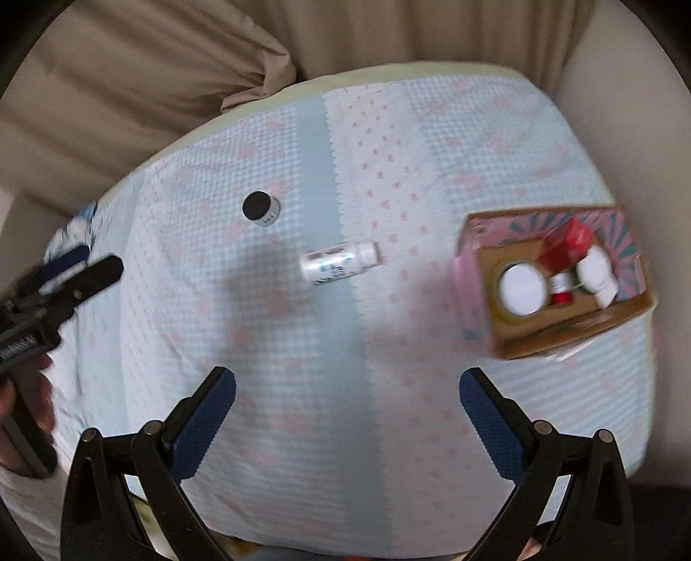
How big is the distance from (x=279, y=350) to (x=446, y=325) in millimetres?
240

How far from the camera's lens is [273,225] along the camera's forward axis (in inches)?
16.92

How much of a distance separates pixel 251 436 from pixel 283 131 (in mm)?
581

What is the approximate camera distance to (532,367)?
11.55 inches

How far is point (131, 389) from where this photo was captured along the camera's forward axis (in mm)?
426

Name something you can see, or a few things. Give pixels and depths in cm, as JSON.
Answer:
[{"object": "bed cover", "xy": [389, 173], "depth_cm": 40.4}, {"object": "white bottle", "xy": [339, 262], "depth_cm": 34.9}, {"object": "black lid", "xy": [260, 208], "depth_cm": 40.2}, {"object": "open cardboard box", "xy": [557, 281], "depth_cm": 27.4}]

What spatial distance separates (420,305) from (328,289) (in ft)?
0.44

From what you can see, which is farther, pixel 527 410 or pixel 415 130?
pixel 415 130

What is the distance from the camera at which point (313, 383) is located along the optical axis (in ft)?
1.17

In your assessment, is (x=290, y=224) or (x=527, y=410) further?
(x=290, y=224)

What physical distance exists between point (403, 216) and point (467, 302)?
162 mm

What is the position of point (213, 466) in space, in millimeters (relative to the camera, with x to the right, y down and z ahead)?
(-232, 302, 350)

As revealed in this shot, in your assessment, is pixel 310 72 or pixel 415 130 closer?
pixel 415 130

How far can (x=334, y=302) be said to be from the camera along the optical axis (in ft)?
1.24

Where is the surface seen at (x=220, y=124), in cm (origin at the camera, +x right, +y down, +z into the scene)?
(-33.6, -45.6, 54.5)

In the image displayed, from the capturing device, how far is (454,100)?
0.41 metres

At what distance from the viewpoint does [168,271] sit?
0.46m

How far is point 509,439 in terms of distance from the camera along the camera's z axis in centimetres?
6.2
